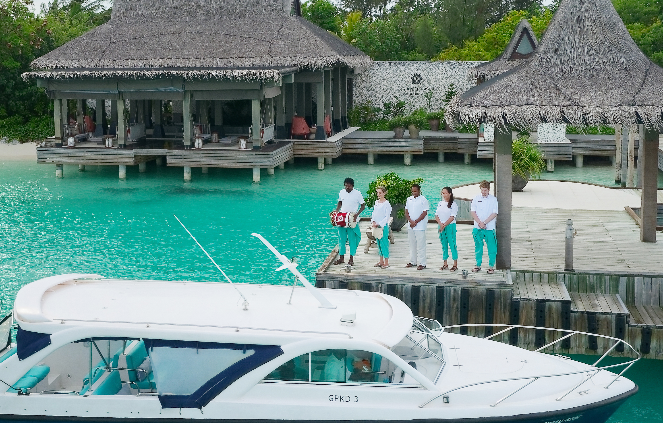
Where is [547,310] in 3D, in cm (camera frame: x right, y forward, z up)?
(302, 1253, -139)

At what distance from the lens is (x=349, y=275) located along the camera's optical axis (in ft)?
43.0

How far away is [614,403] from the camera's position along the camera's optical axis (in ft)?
29.2

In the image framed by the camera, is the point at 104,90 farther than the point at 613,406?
Yes

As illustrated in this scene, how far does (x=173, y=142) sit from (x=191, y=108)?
58.1 inches

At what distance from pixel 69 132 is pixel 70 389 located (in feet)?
81.5

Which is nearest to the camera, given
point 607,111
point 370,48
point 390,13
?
point 607,111

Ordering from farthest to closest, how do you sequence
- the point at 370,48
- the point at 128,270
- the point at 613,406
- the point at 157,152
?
the point at 370,48, the point at 157,152, the point at 128,270, the point at 613,406

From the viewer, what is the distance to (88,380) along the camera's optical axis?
8834 mm

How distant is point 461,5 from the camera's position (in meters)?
51.5

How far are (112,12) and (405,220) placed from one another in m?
22.6

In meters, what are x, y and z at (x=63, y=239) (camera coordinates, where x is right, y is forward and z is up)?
(-6.21, 20.24, -0.65)

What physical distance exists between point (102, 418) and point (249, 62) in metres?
23.5

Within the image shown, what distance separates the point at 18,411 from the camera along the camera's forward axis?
8.53 meters

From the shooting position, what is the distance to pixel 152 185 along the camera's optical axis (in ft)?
95.1

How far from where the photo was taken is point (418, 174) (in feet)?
100

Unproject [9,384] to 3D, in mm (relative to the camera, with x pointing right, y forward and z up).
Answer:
(-3173, 8570, -1701)

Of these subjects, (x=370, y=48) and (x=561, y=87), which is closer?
(x=561, y=87)

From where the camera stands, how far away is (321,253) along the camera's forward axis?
60.3ft

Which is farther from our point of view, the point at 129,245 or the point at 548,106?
the point at 129,245

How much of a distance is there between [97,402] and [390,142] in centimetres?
2521

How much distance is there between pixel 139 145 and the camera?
1258 inches

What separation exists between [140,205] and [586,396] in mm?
18303
